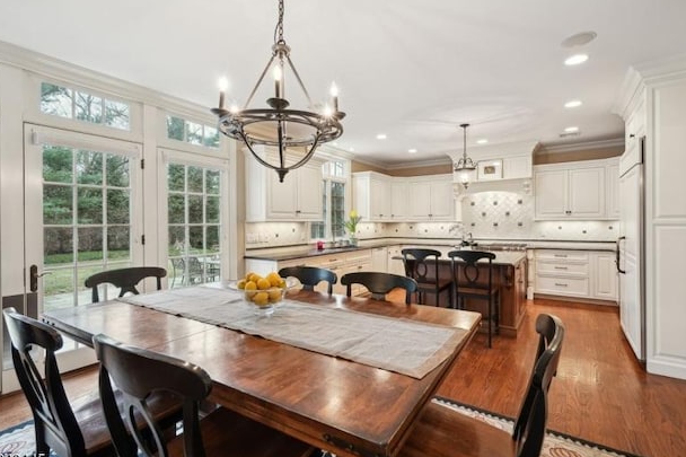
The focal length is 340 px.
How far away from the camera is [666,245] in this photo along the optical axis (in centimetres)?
286

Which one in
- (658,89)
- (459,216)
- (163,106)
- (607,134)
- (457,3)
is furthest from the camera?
(459,216)

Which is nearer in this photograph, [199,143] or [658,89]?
[658,89]

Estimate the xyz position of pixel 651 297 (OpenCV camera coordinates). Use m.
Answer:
(2.69, 0.60, 2.94)

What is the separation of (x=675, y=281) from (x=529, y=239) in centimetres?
351

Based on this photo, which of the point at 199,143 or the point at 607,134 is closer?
the point at 199,143

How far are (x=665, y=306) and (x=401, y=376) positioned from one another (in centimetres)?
308

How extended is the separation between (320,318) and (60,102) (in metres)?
2.96

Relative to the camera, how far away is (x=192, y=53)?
8.81 feet

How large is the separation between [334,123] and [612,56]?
2603 millimetres

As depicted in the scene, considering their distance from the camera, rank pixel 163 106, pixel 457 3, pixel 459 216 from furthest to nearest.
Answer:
1. pixel 459 216
2. pixel 163 106
3. pixel 457 3

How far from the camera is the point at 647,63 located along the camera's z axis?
9.21ft

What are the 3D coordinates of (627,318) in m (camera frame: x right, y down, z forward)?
(3.03, 0.96, 3.59)

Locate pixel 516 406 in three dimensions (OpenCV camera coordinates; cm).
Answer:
(125, 128, 243)

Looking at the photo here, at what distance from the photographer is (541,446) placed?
36.5 inches

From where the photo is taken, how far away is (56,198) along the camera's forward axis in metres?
2.88

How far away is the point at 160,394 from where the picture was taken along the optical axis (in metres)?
1.60

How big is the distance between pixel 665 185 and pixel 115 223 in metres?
4.89

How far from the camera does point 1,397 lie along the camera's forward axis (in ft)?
8.50

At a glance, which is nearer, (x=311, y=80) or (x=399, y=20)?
(x=399, y=20)

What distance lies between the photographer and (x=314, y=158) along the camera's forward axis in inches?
200

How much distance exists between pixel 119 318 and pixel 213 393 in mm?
1065

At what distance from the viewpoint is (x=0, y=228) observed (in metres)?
2.57
